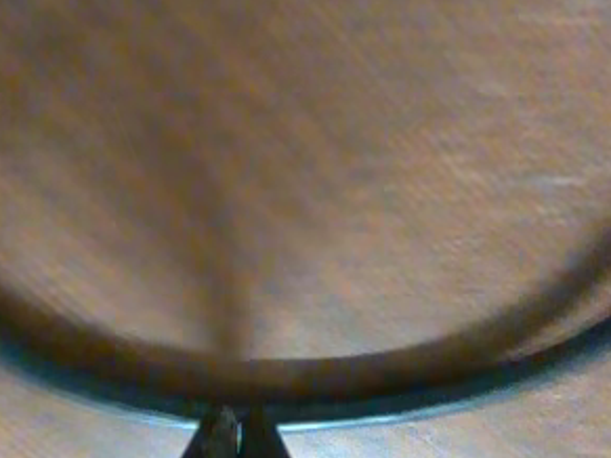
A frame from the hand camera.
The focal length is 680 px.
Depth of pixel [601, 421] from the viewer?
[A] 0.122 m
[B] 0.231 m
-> A
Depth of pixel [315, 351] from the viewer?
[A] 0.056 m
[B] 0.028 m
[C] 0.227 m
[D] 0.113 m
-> D
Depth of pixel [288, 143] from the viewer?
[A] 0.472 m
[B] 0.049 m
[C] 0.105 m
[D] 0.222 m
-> C
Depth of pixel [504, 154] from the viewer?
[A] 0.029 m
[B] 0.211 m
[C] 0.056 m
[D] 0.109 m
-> D
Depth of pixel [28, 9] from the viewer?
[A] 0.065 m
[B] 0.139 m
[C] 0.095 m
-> C
